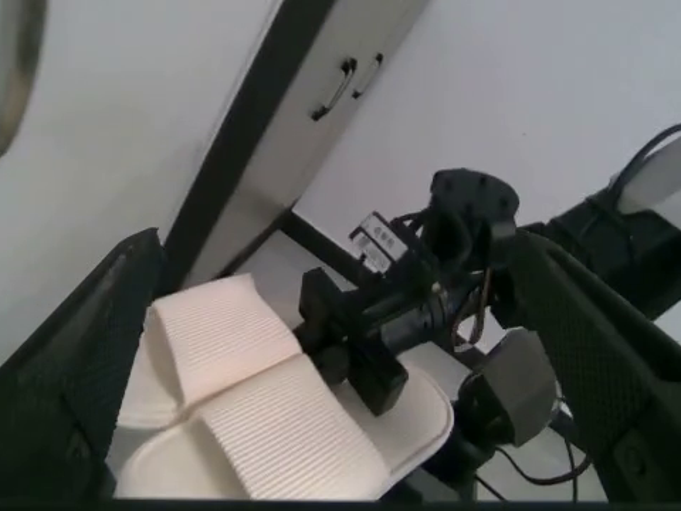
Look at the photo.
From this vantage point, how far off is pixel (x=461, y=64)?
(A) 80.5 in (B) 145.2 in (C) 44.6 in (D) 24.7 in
C
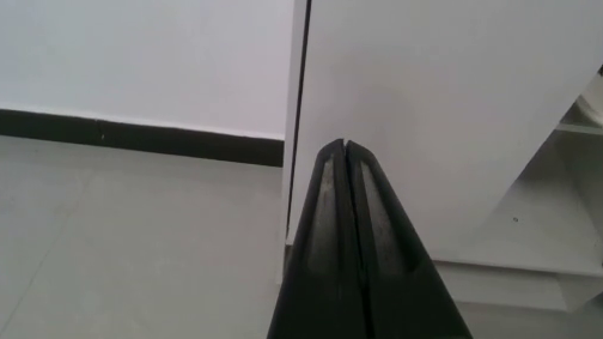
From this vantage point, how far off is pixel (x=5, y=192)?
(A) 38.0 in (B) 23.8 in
B
